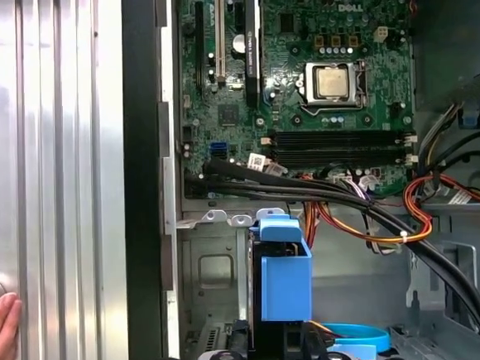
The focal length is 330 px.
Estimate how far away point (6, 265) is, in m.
0.343
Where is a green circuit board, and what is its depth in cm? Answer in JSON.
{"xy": [303, 31], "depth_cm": 34.1}
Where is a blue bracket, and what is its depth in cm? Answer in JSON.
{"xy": [286, 275], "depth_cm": 12.6}
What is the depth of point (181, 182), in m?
0.332
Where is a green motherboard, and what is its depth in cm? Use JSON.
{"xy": [325, 98], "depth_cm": 33.9}
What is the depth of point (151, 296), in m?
0.178
